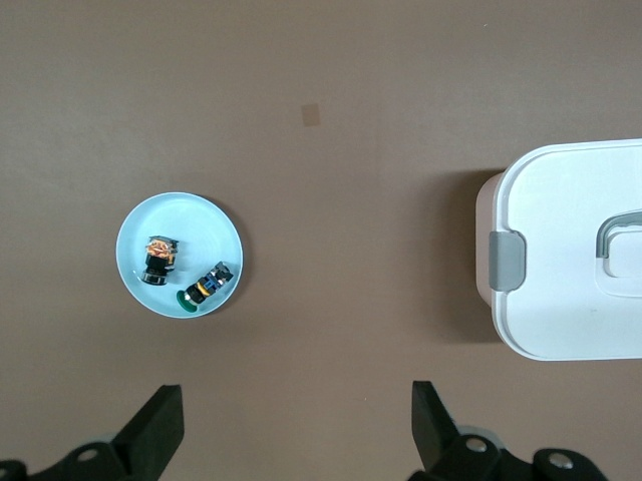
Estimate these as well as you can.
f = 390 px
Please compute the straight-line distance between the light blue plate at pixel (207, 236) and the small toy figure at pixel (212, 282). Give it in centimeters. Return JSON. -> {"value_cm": 7.0}
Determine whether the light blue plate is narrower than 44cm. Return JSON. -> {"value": true}
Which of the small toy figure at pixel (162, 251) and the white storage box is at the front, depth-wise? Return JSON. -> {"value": "white storage box"}
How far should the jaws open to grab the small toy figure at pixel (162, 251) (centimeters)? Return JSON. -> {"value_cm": 3.6}
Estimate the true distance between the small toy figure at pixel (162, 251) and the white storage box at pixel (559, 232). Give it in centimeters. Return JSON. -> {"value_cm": 49.4}
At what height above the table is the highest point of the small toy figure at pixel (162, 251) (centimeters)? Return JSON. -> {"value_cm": 3.3}
